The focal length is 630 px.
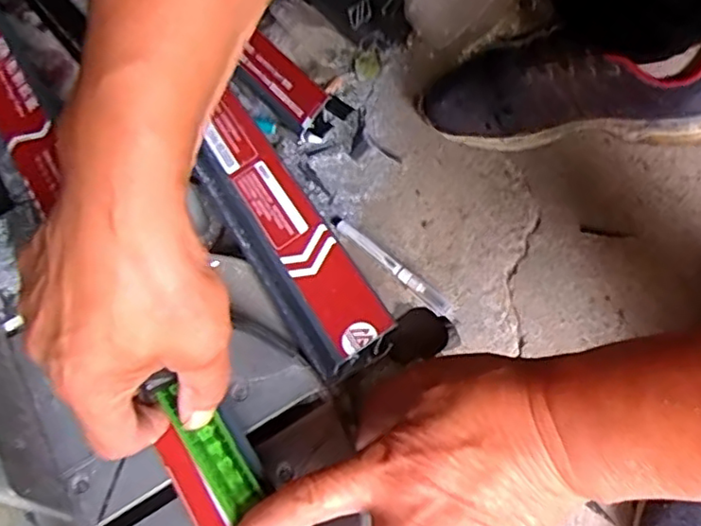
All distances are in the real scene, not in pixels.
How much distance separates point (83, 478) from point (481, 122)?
0.43 meters

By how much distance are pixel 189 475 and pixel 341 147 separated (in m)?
0.36

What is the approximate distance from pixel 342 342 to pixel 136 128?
187mm

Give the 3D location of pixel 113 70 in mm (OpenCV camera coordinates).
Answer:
(-87, -71, 237)

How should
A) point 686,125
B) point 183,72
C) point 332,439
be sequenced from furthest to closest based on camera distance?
1. point 686,125
2. point 332,439
3. point 183,72

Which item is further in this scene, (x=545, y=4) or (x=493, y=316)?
(x=545, y=4)

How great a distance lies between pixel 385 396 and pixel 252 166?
0.20m

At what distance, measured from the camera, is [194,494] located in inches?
13.31

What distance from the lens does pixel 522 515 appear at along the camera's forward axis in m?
0.28

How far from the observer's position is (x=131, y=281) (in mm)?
259

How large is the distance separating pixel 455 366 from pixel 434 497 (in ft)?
0.22

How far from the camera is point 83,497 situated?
0.36m

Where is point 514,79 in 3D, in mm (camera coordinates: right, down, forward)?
(151, -168, 569)

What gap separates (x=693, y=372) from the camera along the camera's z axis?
0.23m

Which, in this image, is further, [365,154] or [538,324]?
[365,154]

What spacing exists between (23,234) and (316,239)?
0.670ft

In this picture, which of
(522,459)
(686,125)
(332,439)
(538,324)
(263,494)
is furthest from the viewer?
(686,125)

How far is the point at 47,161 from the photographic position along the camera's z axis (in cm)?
44.9

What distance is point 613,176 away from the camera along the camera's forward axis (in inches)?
23.04

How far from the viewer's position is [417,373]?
33.8 cm

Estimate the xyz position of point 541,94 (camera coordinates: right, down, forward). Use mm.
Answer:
(174, -154, 562)

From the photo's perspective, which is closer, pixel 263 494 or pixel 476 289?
pixel 263 494

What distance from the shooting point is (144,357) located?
0.27 metres
